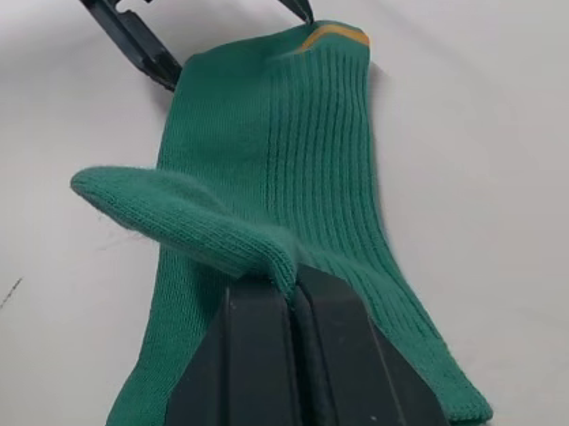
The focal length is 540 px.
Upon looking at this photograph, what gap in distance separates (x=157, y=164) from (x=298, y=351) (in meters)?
0.154

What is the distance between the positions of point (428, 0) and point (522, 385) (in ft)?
0.679

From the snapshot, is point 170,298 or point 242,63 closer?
point 170,298

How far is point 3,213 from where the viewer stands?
0.224 metres

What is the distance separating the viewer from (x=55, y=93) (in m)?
0.283

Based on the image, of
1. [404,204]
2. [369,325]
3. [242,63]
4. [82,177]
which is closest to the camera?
[369,325]

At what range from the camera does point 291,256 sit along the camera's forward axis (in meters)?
0.087

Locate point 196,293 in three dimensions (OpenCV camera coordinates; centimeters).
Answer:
(-2.7, 2.4, 15.8)

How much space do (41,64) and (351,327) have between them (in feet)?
0.989

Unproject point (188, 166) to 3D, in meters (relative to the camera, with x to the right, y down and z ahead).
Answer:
(-0.037, -0.017, 0.202)

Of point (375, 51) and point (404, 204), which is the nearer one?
point (404, 204)

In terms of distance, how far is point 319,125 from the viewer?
20.0 centimetres

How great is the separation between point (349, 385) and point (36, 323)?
153 millimetres

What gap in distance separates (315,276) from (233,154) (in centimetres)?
12.1

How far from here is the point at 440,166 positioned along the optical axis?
8.04 inches

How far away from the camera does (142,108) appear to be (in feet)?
0.850

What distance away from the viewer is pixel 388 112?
0.229 m

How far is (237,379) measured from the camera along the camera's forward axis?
62 mm

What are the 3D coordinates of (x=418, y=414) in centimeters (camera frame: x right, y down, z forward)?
(1.6, 2.4, 6.3)

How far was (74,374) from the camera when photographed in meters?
0.164

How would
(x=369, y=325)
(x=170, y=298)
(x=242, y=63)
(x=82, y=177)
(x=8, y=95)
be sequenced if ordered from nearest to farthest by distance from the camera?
(x=369, y=325)
(x=82, y=177)
(x=170, y=298)
(x=242, y=63)
(x=8, y=95)

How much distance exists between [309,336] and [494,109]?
0.178 metres
